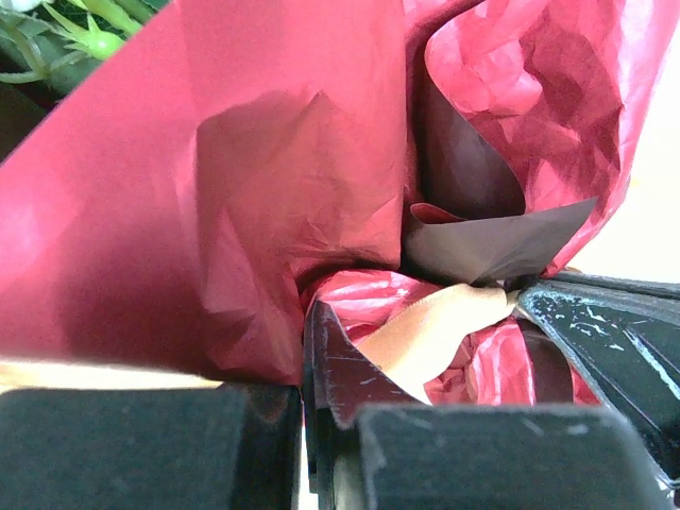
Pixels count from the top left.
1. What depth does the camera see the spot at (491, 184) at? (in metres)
0.155m
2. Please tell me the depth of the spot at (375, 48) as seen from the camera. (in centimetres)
12.3cm
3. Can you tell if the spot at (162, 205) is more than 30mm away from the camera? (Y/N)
Y
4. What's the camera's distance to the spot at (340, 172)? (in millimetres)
128mm
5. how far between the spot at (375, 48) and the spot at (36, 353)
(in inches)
4.2in
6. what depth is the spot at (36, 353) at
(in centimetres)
6.6cm
